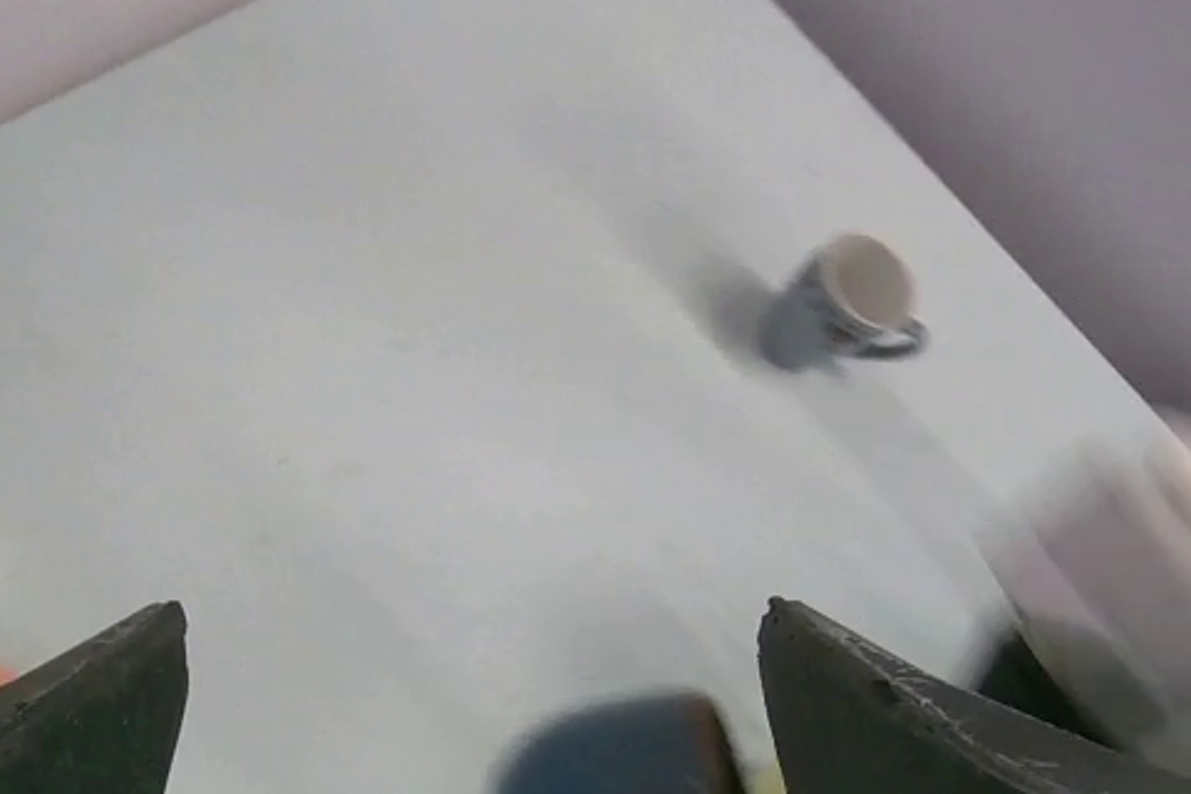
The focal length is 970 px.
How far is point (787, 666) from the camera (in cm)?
13.5
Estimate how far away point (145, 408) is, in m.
0.52
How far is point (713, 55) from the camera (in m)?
0.75
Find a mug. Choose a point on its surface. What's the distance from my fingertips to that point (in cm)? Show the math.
Where the fingertips would meet: pixel (463, 615), depth ≈ 14.9 cm
Mug: pixel (849, 303), depth ≈ 60.4 cm
Ahead = object depth - fingertip depth = 60.4 - 14.9 = 45.5 cm
Right of the fingertips ≈ 23.7 cm
Down from the fingertips ≈ -14.1 cm
Total distance = sqrt(ahead^2 + right^2 + down^2) = sqrt(45.5^2 + 23.7^2 + (-14.1)^2) = 53.2 cm
